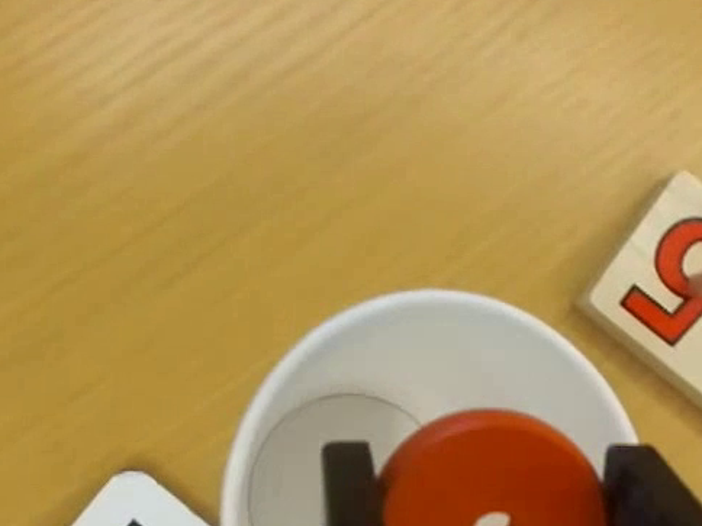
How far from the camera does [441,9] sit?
0.348 metres

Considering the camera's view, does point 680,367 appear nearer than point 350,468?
No

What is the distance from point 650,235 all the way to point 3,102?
19.9cm

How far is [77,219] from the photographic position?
31.6 centimetres

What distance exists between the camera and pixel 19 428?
0.301m

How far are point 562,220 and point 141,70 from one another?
13.9cm

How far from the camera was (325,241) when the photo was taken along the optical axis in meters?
0.328

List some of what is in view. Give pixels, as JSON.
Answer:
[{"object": "orange ring", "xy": [547, 520]}, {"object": "white cup", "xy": [441, 338]}]

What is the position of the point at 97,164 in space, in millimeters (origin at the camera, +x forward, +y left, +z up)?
(320, 76, 29)

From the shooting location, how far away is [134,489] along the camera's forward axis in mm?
297

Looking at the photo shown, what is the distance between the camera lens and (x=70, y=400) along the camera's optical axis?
12.02 inches

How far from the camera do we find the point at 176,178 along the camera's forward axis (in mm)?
323

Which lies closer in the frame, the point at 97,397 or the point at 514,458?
the point at 514,458

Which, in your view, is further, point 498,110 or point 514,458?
point 498,110

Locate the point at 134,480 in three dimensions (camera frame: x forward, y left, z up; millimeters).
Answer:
(298, 62, -62)

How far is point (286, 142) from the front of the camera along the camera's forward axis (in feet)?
1.086

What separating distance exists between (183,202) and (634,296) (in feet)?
0.459

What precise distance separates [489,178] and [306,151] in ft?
0.191
